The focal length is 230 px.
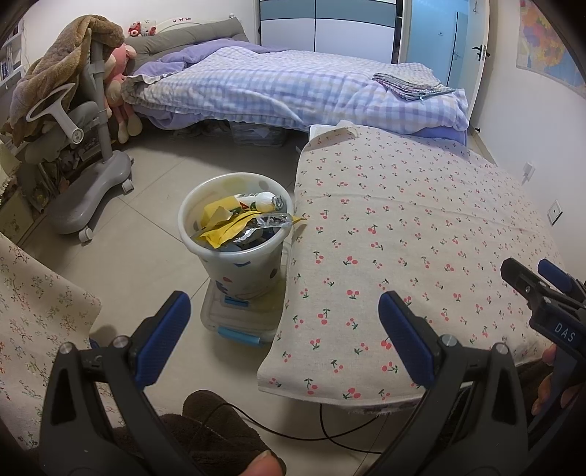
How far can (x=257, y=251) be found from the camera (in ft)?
0.982

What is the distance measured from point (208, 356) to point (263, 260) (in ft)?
1.064

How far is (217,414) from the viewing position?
0.309 metres

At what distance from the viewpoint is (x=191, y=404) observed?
0.333 m

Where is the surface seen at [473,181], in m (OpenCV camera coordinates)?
(0.471, -0.122, 0.405)

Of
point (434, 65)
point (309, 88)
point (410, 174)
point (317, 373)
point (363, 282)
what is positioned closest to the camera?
point (317, 373)

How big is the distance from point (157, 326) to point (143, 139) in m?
1.684

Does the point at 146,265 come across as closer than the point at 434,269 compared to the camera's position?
No

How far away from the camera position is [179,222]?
32.4 centimetres

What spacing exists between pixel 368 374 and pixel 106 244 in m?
0.932

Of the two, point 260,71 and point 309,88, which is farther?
point 260,71

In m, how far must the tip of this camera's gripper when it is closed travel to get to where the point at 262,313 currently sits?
0.327

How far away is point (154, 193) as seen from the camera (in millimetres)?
870

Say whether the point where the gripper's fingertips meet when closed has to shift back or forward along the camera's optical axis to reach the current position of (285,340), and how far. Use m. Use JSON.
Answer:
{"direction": "forward", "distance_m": 0.090}

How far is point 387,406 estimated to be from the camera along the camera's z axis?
15.7cm

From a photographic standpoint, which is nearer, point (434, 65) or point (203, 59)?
point (203, 59)

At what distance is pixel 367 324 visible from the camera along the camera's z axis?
0.696ft

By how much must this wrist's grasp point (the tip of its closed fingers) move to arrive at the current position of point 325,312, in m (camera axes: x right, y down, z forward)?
(0.045, 0.054, 0.102)

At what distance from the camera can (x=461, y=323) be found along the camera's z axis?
0.195 m

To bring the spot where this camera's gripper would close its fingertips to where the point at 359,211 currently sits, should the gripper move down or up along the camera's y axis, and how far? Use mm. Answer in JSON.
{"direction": "up", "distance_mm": 64}

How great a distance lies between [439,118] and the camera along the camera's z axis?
0.437 m

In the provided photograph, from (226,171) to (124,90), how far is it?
0.923 metres

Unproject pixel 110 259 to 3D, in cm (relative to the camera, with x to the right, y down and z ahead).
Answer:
(-63.0, 10.4, 63.7)

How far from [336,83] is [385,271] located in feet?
1.991

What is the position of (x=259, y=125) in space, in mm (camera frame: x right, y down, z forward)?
(-121, -511, 1011)

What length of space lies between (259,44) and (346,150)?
2806mm

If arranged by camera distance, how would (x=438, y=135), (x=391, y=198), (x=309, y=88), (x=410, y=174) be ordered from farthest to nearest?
1. (x=309, y=88)
2. (x=438, y=135)
3. (x=410, y=174)
4. (x=391, y=198)
